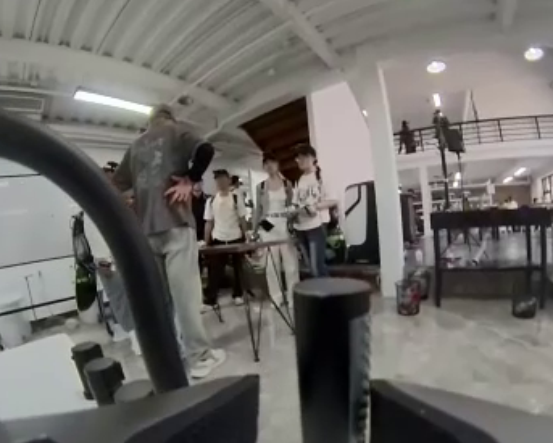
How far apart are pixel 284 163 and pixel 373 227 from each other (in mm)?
2334

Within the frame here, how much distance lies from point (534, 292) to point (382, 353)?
1854 millimetres

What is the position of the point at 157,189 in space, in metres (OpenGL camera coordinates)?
(-0.644, 0.183, -1.291)

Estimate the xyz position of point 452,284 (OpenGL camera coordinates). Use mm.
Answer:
(1829, -618, -2070)

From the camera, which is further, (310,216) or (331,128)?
(331,128)

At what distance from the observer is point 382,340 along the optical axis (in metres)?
1.409

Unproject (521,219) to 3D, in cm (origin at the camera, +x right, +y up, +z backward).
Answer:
(192.1, 9.1, -136.4)

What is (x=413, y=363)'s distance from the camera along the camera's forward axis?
1.069 meters

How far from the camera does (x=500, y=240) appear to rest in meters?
1.772

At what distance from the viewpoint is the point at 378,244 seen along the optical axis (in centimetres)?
281.5

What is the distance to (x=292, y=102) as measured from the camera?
3.726 m

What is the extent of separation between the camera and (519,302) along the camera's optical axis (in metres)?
1.260

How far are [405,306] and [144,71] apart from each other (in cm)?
373.5

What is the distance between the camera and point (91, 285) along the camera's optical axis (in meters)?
1.977

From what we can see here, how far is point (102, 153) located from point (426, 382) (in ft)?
15.556

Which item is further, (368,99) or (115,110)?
(115,110)

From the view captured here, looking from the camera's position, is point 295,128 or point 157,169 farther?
point 295,128

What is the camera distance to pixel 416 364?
104.7 centimetres

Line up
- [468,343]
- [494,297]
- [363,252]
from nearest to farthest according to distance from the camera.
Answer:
[468,343], [494,297], [363,252]

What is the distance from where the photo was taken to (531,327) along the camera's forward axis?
1.024 m

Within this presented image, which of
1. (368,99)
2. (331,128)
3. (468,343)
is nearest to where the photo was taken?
(468,343)

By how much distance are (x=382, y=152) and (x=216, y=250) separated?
6.476 ft

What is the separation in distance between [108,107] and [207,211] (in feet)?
7.609
